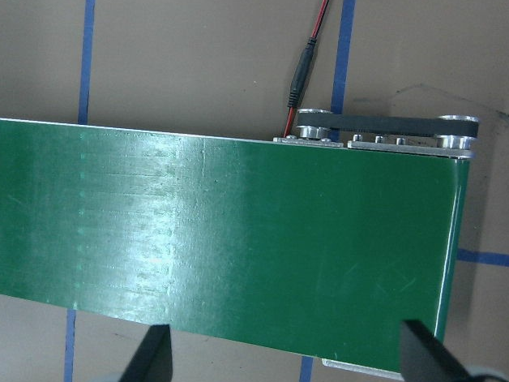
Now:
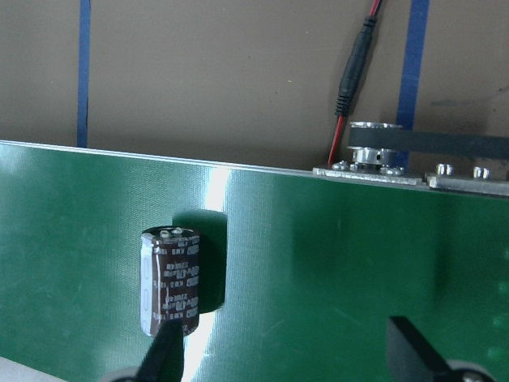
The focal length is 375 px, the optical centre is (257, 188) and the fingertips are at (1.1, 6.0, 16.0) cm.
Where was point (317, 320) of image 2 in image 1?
[271, 256]
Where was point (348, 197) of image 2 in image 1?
[297, 156]
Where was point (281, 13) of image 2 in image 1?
[249, 32]
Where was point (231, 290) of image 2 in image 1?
[202, 234]
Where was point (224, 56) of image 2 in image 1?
[204, 61]
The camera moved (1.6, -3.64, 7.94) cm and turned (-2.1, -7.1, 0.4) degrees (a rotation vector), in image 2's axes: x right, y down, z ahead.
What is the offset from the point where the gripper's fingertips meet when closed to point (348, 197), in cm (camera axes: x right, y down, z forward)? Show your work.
Match in image 1: (297, 156)
Lens distortion: small
Corrected for the turn = (297, 156) rotated by (2.1, 7.1, -0.4) degrees = (345, 141)
Parallax in y = 141 - 197 = -56 px
Pixels from centre = 141 - 188 = -47 px
Depth = (focal length × move down - pixels from centre × move ahead) / parallax = (375 × (-3.64) - (-47) × 7.94) / (-56) = (-1365 - (-373.18)) / (-56) = -991.82 / (-56) = 17.7 cm
Right of the camera = (x - centre x) × depth / focal length = (348 - 257) × 17.7 / 375 = 4.3 cm
Down from the camera = (y - centre y) × depth / focal length = (197 - 188) × 17.7 / 375 = 0.4 cm
Offset = (right, down, depth) - fingertips = (4.3, 0.4, 17.7) - (1.1, 6.0, 16.0) = (3.2, -5.6, 1.7) cm
Between the fingers? no
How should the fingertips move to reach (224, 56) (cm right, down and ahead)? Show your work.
Match in image 1: (204, 61)
Lens distortion: small
Corrected for the turn = (204, 61) rotated by (2.1, 7.1, -0.4) degrees = (250, 47)
Parallax in x = 250 - 224 = 26 px
Pixels from centre = 250 - 257 = -7 px
Depth = (focal length × move right - pixels from centre × move ahead) / parallax = (375 × 1.6 - (-7) × 7.94) / 26 = (600 - (-55.58)) / 26 = 655.58 / 26 = 25.2 cm
Right of the camera = (x - centre x) × depth / focal length = (224 - 257) × 25.2 / 375 = -2.2 cm
Down from the camera = (y - centre y) × depth / focal length = (56 - 188) × 25.2 / 375 = -8.9 cm
Offset = (right, down, depth) - fingertips = (-2.2, -8.9, 25.2) - (1.1, 6.0, 16.0) = (-3.3, -14.9, 9.2) cm
Between the fingers? no
